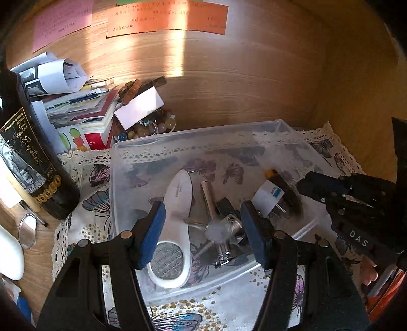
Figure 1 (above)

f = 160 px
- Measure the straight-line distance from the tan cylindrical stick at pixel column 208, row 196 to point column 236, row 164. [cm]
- 8.9cm
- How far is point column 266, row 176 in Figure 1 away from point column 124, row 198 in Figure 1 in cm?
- 21.3cm
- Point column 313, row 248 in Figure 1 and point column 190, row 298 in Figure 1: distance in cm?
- 12.5cm
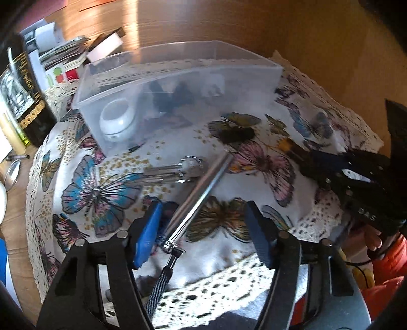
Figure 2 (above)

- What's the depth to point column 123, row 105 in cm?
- 11.2cm
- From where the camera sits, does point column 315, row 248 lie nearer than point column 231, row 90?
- Yes
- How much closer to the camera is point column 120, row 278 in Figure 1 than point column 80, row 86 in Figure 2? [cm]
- 6.0cm
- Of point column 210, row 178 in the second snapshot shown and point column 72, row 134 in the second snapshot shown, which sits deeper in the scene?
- Point column 72, row 134 in the second snapshot shown
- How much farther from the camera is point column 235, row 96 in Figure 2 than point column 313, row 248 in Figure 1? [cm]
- 12.5cm
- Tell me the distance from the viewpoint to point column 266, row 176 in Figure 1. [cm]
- 23.3cm
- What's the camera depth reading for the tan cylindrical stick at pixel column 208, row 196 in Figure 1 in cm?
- 19.1cm
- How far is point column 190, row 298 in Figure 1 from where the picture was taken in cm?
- 11.2cm
